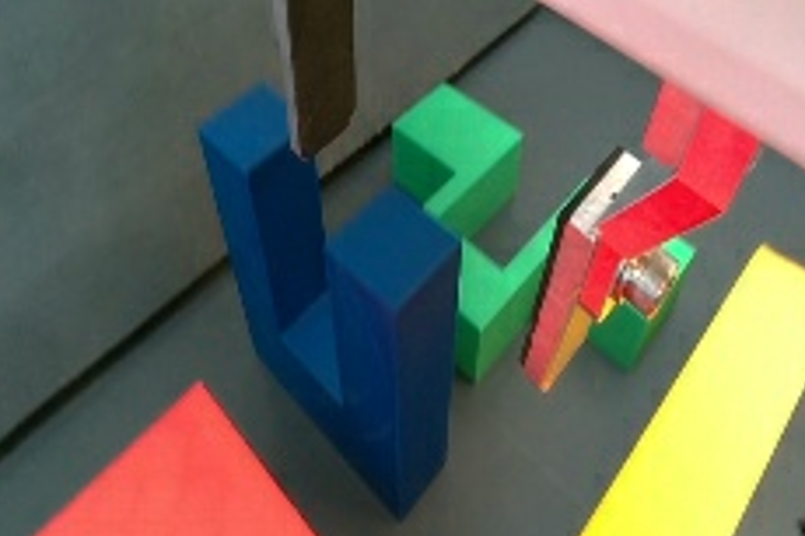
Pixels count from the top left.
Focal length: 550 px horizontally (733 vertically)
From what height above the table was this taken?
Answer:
The camera is at 21.3 centimetres.
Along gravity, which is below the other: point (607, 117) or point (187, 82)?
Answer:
Point (607, 117) is lower.
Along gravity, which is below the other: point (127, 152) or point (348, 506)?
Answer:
Point (348, 506) is lower.
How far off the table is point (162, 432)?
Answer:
Its height is 5.5 centimetres.
